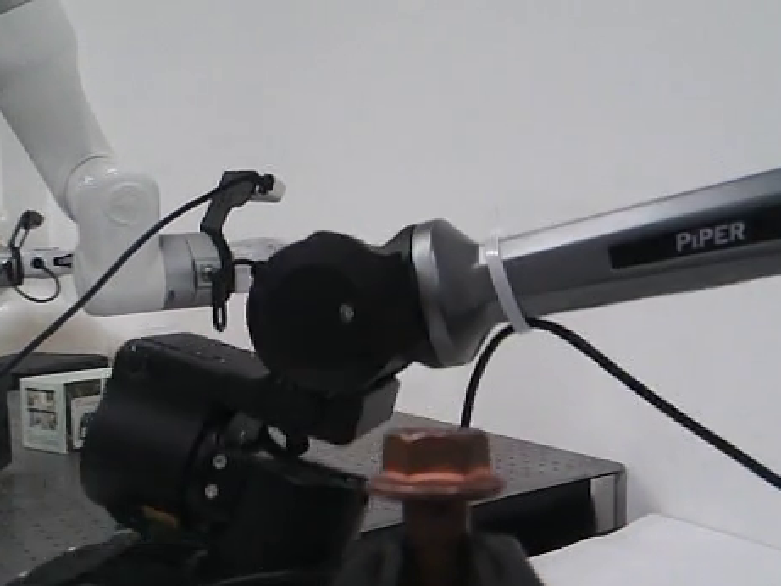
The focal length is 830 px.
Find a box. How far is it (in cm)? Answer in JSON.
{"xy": [61, 402], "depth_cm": 108.3}
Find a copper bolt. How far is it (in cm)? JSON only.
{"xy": [437, 469], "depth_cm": 11.1}
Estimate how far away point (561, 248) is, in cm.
34.7
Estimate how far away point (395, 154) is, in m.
1.273
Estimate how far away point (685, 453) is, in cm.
95.6
